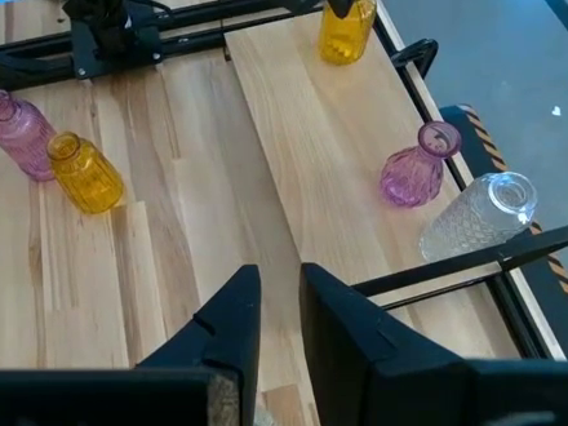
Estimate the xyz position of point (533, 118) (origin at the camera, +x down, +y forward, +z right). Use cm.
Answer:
(-35.8, 166.3, 93.3)

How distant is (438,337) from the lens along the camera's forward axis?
47.0 centimetres

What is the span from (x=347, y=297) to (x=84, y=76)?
585 millimetres

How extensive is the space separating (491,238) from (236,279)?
0.324 m

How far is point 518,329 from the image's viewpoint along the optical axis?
18.23 inches

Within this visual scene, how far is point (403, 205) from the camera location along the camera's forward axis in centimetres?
45.6

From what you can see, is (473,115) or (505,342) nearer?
(505,342)

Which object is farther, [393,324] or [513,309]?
[513,309]

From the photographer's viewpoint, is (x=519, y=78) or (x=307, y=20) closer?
(x=307, y=20)

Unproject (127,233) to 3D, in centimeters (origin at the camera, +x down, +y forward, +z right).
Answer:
(2.4, 49.3, -19.1)

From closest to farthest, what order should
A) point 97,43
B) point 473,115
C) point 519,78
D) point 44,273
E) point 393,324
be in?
point 393,324 → point 44,273 → point 97,43 → point 473,115 → point 519,78

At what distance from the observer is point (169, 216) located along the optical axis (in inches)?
19.89

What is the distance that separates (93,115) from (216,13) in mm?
240

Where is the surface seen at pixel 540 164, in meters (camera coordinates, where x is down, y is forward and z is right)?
(-0.173, 1.583, 0.908)

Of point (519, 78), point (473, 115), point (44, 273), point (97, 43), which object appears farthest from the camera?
point (519, 78)

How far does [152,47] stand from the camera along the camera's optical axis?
1.901 ft

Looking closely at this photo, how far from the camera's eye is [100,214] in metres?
0.499

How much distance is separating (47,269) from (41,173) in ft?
0.402

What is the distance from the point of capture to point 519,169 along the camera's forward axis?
1.570m

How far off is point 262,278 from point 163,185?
17.4cm

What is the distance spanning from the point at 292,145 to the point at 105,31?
292mm

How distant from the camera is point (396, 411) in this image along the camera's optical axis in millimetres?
54

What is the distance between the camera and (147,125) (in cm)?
55.3
